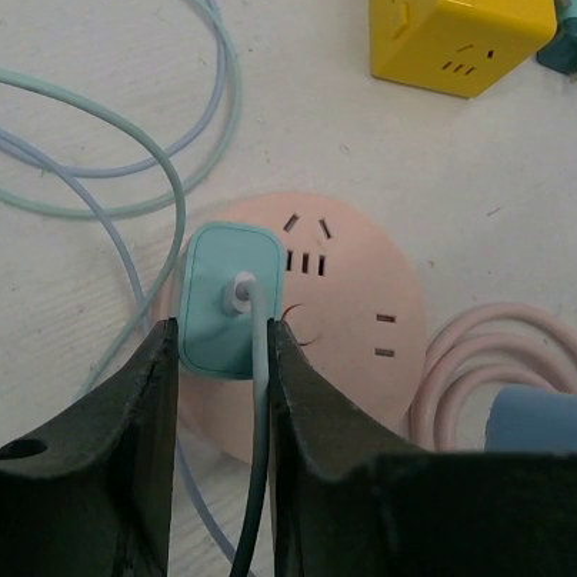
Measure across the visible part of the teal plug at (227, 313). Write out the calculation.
True span ≈ 4.1 cm
Opposite edges: (221, 377), (236, 225)
Span in the image = √((236 − 221)² + (377 − 225)²) = 153 px
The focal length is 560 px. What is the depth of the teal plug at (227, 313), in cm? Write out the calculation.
Distance = focal length × true span / span in the image = 560 × 4.1 / 153 = 15.0 cm
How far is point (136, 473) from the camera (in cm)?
7.8
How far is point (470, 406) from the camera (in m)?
0.242
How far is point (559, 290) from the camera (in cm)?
27.2
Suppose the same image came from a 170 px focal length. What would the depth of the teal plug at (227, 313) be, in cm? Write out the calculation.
Distance = focal length × true span / span in the image = 170 × 4.1 / 153 = 4.6 cm
